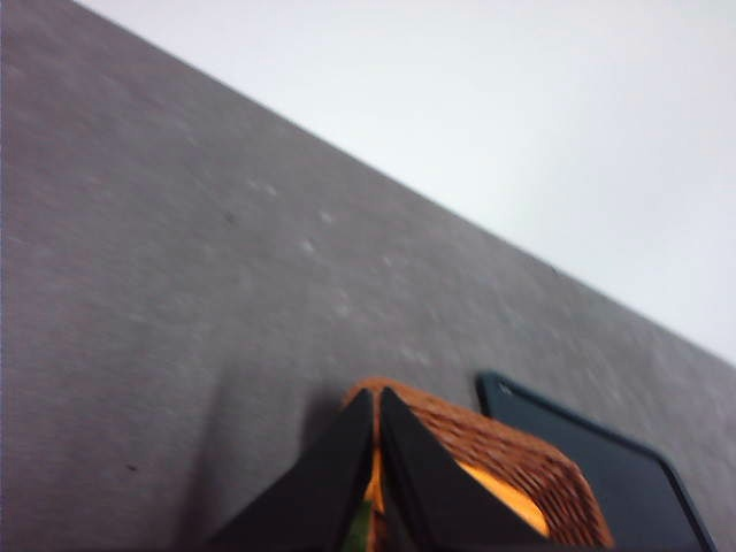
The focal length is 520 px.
Estimate the real-world distance between point (282, 432) and point (71, 46). Tell me briefly. Answer: Around 18.0 in.
How far back is point (71, 46) relative to point (282, 432), as seen by the camera? Tell me briefly. Answer: About 7.6 in further away.
Give me the depth of point (380, 245). Tell me briefly. Answer: It's 23.2 in away.
How far away does point (376, 186) sit from the point where this was shot? Tell me briefly. Answer: The camera is 27.9 in from point (376, 186).
How far back from point (151, 512) is point (553, 94) along the optical axis? Tell me briefly. Answer: Point (553, 94) is farther by 17.5 in.
Please tell me the depth of point (190, 274) as seen from the camera. Tell me briefly. Answer: Roughly 15.3 in.
Calculate the distance from point (151, 512) to point (190, 274). Tell me briefly. Answer: Just about 7.0 in.
